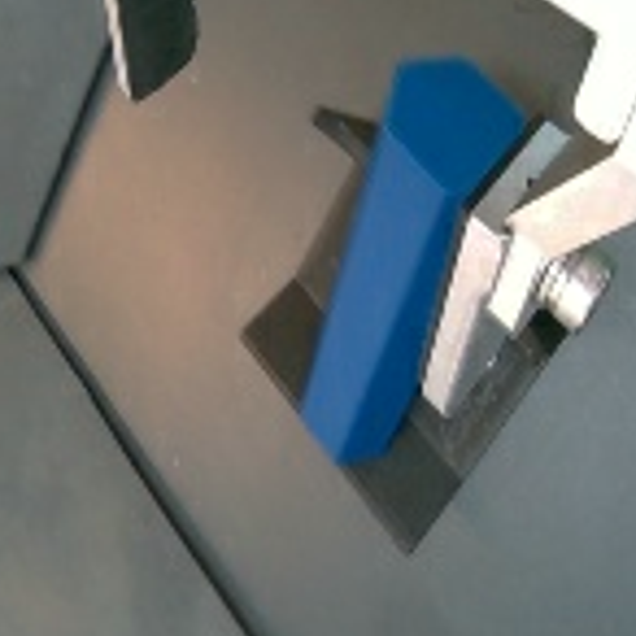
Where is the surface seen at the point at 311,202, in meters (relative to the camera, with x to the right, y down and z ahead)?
(-0.004, -0.047, 0.373)

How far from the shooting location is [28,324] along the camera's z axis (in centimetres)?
46.4

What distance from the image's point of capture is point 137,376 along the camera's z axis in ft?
1.435

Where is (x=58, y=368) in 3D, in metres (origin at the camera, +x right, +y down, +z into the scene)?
(-0.178, 0.026, 0.454)

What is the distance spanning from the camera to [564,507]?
13.00 inches

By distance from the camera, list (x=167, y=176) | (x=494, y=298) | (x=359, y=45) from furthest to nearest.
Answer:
(x=167, y=176) → (x=359, y=45) → (x=494, y=298)

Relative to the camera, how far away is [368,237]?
246 mm

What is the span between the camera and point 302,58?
0.368 meters

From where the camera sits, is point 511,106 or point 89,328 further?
point 89,328

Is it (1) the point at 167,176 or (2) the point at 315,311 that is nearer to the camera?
(2) the point at 315,311

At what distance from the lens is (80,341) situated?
45.7cm

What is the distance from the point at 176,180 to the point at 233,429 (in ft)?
0.389

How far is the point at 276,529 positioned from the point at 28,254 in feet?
0.780

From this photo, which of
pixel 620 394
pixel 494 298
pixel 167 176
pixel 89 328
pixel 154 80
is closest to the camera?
pixel 494 298

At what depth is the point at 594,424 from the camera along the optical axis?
322mm

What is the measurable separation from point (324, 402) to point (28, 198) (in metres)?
0.258

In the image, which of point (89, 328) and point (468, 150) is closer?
point (468, 150)

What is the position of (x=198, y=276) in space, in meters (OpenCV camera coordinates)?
(-0.073, -0.019, 0.409)

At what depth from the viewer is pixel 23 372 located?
451 millimetres

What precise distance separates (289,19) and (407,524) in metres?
0.208

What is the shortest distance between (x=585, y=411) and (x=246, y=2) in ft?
0.784

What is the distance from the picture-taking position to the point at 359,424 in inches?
12.10

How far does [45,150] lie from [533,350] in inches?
12.91
